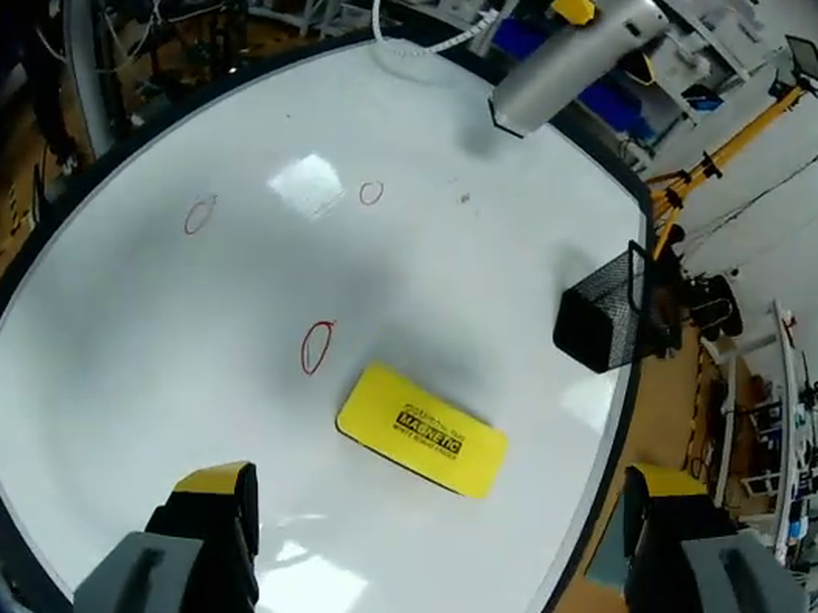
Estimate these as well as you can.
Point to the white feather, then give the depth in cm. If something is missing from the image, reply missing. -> missing
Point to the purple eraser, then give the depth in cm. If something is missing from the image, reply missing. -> missing
